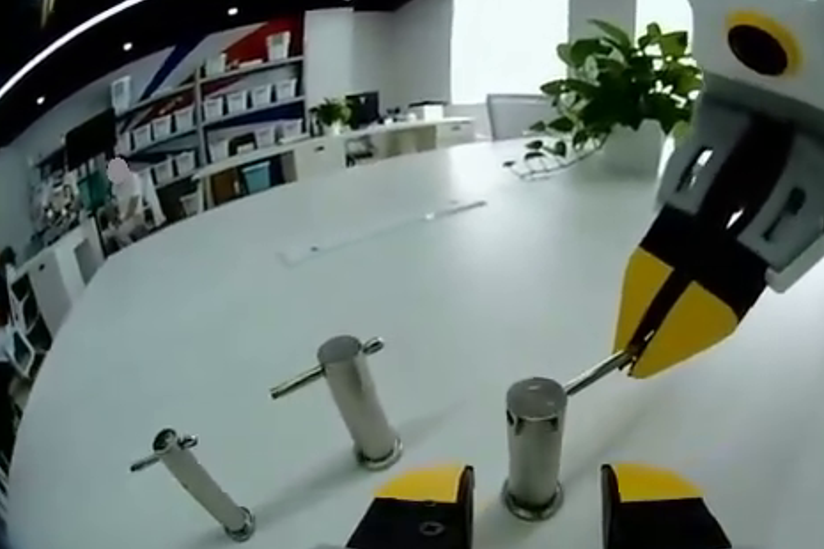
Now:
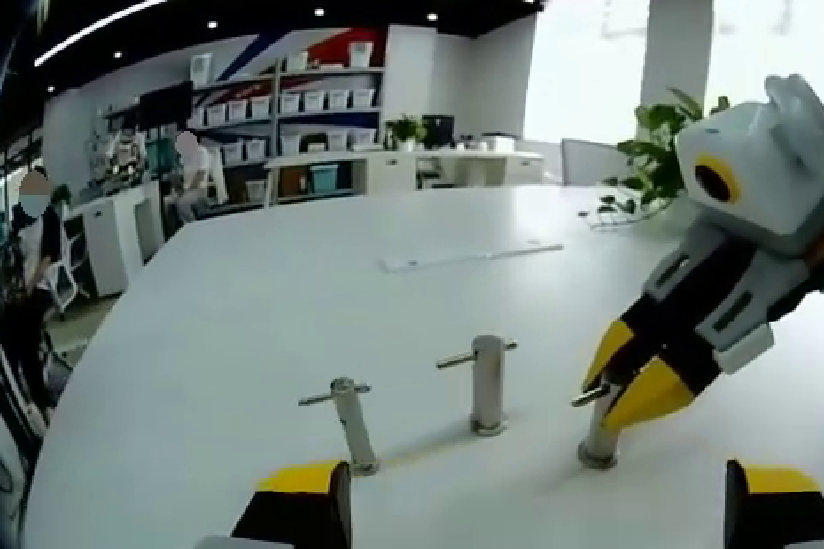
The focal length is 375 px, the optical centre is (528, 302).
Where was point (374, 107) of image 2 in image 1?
[298, 96]
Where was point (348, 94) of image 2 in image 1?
[270, 89]
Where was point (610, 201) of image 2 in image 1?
[538, 146]
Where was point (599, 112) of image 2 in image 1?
[524, 64]
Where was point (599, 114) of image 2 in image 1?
[524, 66]
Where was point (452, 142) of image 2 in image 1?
[380, 118]
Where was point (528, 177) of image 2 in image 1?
[459, 140]
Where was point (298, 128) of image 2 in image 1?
[225, 132]
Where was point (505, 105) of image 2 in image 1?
[430, 73]
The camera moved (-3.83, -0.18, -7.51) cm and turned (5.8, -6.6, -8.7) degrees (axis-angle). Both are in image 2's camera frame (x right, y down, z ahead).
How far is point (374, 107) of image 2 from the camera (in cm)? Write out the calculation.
Same point in image 1: (298, 96)
Lens distortion: too large to triangulate
Depth ≈ 438.6 cm
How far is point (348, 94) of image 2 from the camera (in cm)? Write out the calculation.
Same point in image 1: (270, 89)
Lens distortion: too large to triangulate
Depth ≈ 407.6 cm
